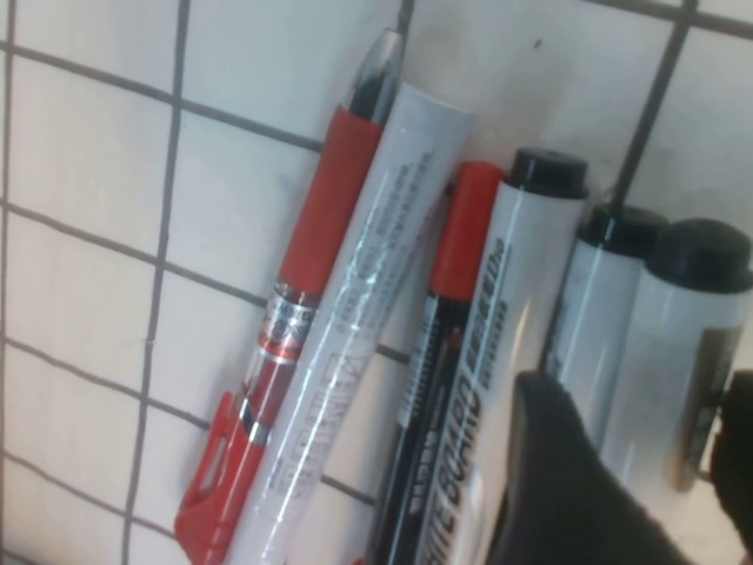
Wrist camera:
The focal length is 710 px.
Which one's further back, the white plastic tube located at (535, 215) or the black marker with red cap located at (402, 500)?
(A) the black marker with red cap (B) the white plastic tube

(A)

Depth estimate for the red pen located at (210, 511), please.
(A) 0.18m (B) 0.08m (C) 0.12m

(A)

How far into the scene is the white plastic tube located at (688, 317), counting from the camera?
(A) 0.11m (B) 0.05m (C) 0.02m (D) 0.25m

(A)

